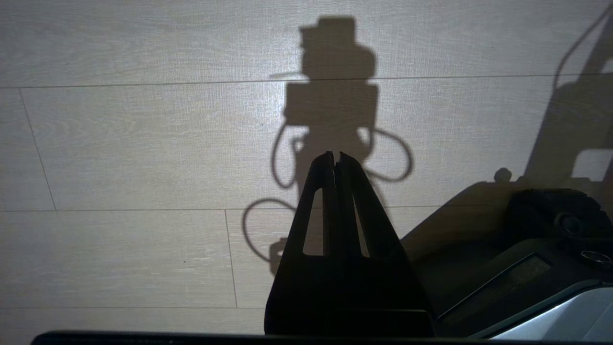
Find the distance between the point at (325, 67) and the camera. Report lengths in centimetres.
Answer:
43.7 cm
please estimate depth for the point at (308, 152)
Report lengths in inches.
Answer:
18.7 in
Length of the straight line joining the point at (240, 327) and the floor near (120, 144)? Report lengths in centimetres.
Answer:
38.4 cm
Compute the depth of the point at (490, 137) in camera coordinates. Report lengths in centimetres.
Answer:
46.2 cm
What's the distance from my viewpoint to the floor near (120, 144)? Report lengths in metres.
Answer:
0.479 m
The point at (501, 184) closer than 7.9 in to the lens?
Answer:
no
